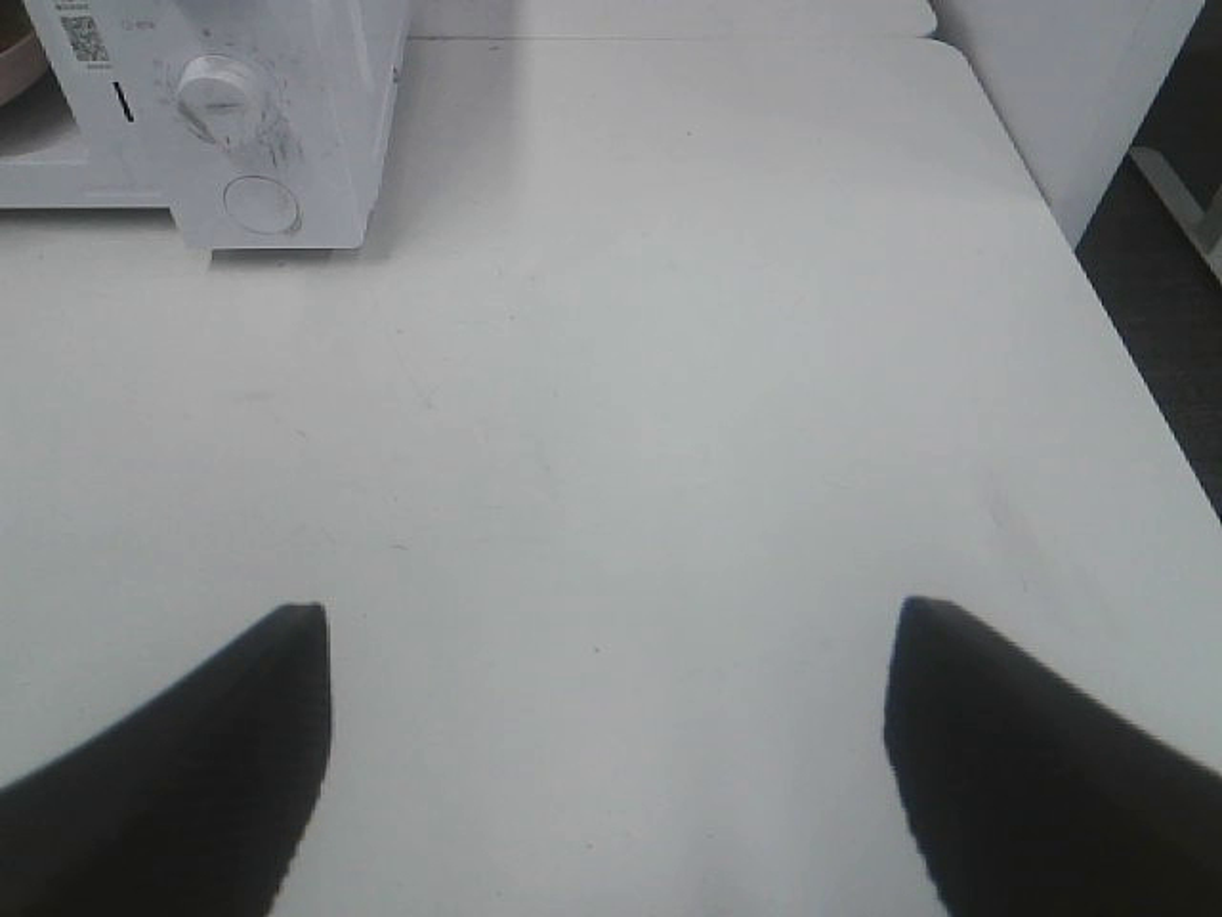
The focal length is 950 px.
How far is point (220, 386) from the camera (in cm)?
46.6
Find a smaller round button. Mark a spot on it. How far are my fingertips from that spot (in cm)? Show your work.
Where the fingertips would meet: at (611, 669), depth: about 12.0 cm
Smaller round button: at (260, 205), depth: about 48.3 cm
Forward = object depth - fingertip depth = 48.3 - 12.0 = 36.3 cm
Right of the fingertips: about -17.6 cm
Down from the fingertips: about -14.0 cm
Distance = sqrt(forward^2 + right^2 + down^2) = sqrt(36.3^2 + (-17.6)^2 + (-14.0)^2) = 42.7 cm
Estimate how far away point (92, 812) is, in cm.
7.3
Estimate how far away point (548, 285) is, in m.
0.518
